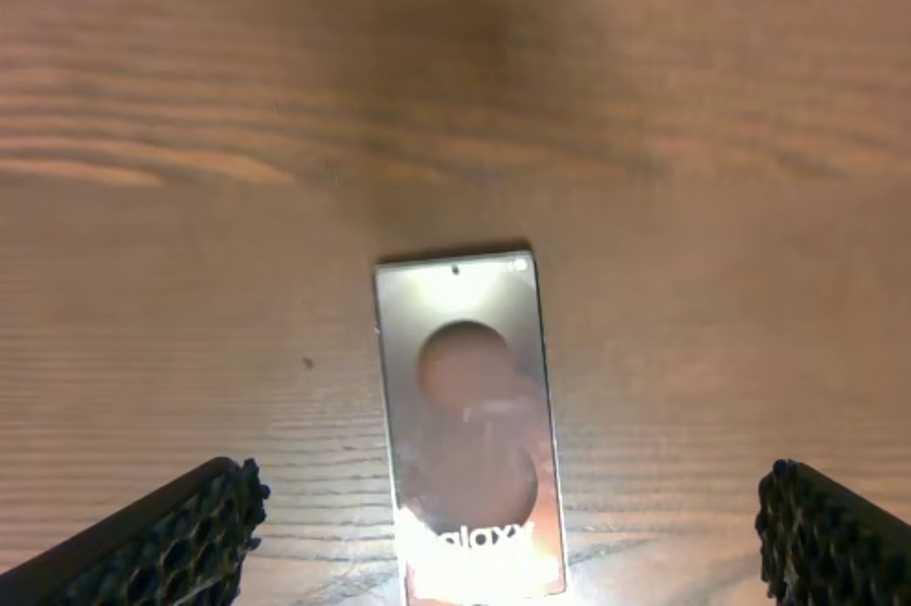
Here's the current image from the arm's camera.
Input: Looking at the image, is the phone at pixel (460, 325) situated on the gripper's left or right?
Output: left
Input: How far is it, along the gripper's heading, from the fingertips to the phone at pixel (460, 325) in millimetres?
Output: 169
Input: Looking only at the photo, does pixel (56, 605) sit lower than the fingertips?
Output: yes
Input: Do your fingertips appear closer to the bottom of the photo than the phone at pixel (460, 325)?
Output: yes
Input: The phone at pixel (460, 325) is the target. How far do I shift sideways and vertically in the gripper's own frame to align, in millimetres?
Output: 24 left and 67 down
